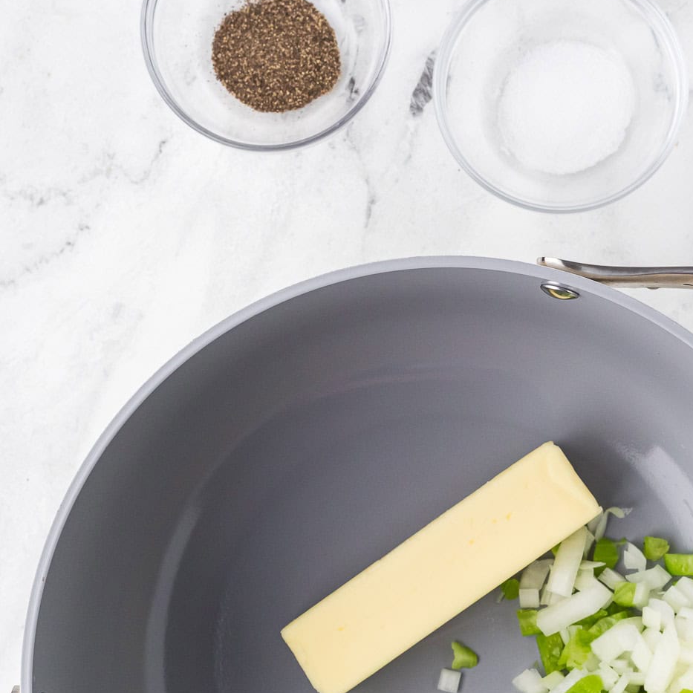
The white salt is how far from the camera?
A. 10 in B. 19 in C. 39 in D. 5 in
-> B.
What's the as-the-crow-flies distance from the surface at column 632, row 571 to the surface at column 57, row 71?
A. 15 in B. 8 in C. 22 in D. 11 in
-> D.
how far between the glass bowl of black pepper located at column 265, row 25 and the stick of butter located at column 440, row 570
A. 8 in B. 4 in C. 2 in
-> A.
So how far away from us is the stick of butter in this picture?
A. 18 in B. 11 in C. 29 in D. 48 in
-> A.
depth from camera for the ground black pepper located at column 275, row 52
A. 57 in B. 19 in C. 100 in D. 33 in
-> B.
